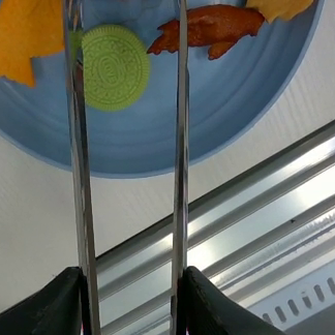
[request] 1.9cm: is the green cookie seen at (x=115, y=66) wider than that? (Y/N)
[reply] Y
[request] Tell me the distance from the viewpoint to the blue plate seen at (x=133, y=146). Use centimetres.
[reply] 24
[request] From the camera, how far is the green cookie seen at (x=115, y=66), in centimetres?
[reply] 22
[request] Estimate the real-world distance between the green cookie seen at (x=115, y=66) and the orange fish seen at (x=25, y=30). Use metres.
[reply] 0.05
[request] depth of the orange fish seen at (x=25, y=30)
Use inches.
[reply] 8
